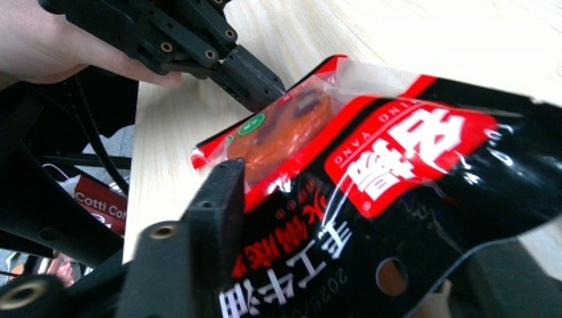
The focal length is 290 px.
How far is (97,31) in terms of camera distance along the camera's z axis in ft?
0.467

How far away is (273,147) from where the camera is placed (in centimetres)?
10.6

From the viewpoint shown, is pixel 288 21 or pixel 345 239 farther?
pixel 288 21

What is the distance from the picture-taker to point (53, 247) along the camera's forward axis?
0.310 metres

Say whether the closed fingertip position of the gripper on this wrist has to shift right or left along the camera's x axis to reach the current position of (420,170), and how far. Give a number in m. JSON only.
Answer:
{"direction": "right", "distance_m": 0.024}

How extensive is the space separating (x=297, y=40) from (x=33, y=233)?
0.318 metres

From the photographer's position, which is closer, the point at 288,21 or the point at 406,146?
the point at 406,146

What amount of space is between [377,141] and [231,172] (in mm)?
49

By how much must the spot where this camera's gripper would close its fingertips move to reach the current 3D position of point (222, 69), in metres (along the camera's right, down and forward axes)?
(-0.042, -0.057, 0.051)

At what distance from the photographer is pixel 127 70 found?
6.73 inches

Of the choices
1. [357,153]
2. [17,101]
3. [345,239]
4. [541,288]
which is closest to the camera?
[541,288]

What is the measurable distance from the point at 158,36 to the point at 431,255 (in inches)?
5.98

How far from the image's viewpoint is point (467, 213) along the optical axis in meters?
0.061

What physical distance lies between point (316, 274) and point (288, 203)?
0.82 inches

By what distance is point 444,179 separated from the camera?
0.065 meters

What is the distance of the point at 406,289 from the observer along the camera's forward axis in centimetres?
6.2

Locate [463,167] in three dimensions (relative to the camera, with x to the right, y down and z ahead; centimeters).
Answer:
(4.0, 0.2, 6.3)

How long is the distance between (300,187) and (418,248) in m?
0.034

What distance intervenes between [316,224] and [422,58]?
5.33 inches

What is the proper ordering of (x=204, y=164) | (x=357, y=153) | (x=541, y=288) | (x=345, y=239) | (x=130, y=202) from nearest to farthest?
(x=541, y=288), (x=345, y=239), (x=357, y=153), (x=204, y=164), (x=130, y=202)

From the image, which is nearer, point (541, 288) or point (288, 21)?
point (541, 288)

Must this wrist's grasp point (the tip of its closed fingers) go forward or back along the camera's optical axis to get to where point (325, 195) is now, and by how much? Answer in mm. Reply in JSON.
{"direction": "back", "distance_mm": 33}

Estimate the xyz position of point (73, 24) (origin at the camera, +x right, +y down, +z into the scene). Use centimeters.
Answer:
(-11.3, -7.3, 15.5)

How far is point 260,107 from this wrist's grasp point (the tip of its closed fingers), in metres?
0.073

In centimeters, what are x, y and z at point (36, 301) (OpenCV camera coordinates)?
(-4.5, 2.6, 5.3)

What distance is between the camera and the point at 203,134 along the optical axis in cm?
20.6

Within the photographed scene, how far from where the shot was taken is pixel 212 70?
162 mm
